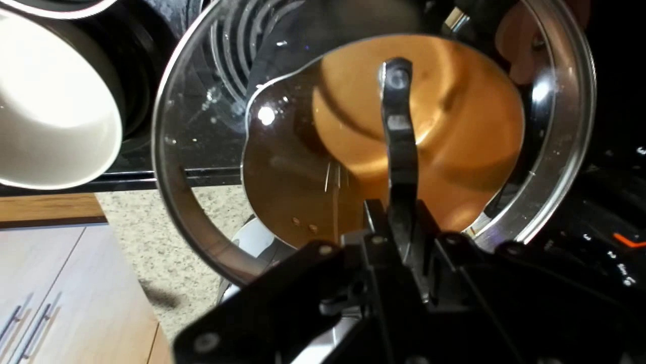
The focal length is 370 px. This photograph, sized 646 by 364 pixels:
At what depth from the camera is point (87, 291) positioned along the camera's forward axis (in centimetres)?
135.6

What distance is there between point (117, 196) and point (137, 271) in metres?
0.165

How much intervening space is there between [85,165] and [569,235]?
1.334ft

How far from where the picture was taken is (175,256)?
0.598 metres

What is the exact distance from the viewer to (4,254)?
147.0 centimetres

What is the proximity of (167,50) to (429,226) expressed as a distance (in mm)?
318

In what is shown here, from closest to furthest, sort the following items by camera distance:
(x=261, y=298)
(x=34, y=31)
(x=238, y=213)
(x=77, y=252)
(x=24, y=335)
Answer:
(x=261, y=298) < (x=34, y=31) < (x=238, y=213) < (x=24, y=335) < (x=77, y=252)

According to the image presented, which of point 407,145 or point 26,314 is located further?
point 26,314

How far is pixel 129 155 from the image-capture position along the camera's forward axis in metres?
0.421

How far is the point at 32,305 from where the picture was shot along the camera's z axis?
129.6cm

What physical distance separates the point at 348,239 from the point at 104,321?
1440mm

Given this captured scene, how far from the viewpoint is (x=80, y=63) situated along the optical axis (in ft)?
0.881

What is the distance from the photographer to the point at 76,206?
1607mm

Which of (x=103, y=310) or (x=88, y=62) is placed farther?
(x=103, y=310)

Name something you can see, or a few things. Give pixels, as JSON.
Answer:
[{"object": "lid", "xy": [283, 167]}]

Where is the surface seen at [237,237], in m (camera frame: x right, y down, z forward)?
(-0.122, 0.076, 0.515)

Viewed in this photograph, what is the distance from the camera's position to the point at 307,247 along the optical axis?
0.121m

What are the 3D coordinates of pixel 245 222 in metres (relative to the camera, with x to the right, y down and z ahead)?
(-0.122, 0.058, 0.559)
